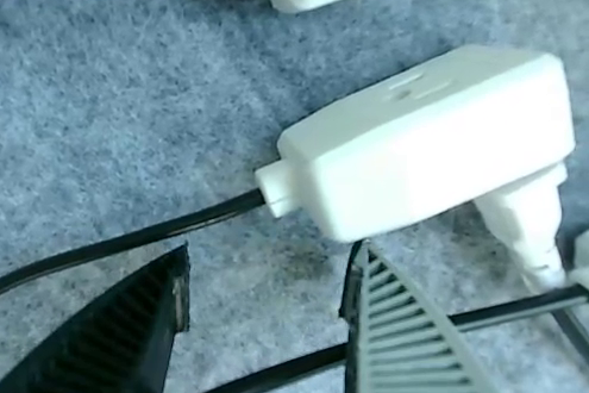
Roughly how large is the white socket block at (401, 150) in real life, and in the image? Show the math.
Real span ≈ 5.6 cm
Edge pixels: (269, 207), (566, 80)
Apparent span = sqrt((566 - 269)^2 + (207 - 80)^2) = 323 px
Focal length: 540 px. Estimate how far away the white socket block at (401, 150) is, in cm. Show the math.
Distance from the camera = focal length * real span / apparent span = 540 * 5.6 / 323 = 9.4 cm
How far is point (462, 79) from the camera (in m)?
0.099
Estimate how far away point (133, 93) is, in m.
0.116
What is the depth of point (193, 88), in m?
0.117
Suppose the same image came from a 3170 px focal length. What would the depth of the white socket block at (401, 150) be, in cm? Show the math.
Distance from the camera = focal length * real span / apparent span = 3170 * 5.6 / 323 = 55.0 cm
